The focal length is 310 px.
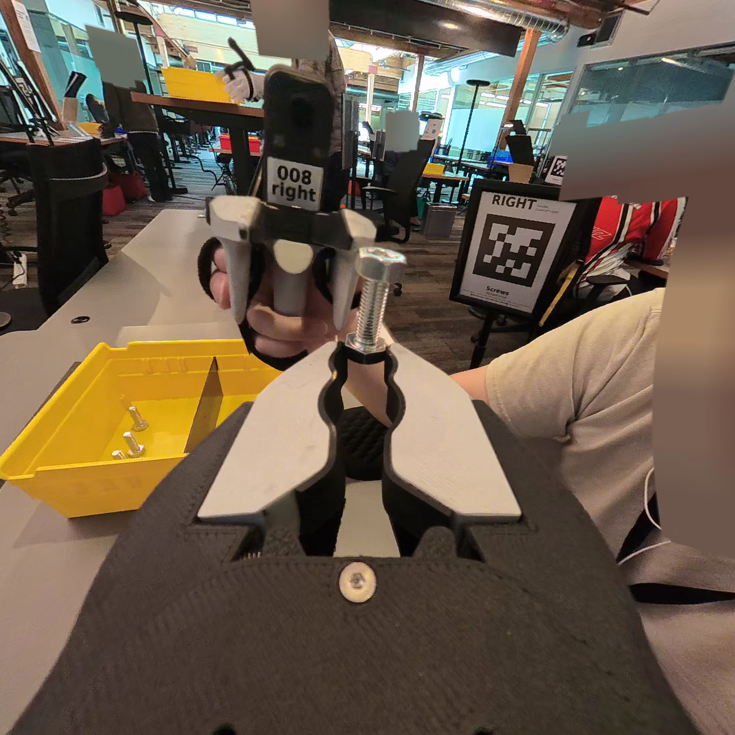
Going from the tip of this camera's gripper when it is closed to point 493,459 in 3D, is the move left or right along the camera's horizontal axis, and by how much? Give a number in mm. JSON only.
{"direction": "right", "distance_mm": 31}

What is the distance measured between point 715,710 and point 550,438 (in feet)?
0.75

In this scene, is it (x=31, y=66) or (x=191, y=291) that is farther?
(x=31, y=66)

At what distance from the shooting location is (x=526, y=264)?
752 mm

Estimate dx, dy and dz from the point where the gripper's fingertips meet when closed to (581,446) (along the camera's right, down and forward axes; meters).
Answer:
(0.232, 0.095, 0.189)

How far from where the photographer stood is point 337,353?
117 mm

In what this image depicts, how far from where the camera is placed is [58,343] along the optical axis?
58.3 cm

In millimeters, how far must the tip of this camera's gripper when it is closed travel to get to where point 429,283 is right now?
2923

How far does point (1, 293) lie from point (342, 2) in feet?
19.76

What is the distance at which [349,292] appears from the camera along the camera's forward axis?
16.0 centimetres

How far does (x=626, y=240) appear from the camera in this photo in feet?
4.88

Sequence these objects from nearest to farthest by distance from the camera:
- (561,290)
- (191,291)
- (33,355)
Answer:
(33,355) < (191,291) < (561,290)

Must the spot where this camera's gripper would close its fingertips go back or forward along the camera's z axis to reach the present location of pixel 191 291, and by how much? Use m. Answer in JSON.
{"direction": "forward", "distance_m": 0.728}

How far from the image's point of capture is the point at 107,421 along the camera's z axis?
414mm

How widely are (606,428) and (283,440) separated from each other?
0.35 m

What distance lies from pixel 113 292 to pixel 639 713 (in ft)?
3.59

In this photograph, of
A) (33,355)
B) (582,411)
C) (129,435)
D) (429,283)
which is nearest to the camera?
(582,411)

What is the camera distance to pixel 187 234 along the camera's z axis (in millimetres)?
1277

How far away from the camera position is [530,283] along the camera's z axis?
0.77 meters

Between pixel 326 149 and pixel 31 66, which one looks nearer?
pixel 326 149

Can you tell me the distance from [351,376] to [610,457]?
0.28 m

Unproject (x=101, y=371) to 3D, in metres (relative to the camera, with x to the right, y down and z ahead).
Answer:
(-0.360, 0.005, 0.417)

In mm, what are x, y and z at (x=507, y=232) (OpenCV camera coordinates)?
(334, -323, 738)

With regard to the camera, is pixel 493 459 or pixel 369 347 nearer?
pixel 493 459

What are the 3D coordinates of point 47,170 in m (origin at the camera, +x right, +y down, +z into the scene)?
(-0.746, -0.460, 0.720)

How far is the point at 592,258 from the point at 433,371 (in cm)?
181.0

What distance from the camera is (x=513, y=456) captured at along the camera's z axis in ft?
0.25
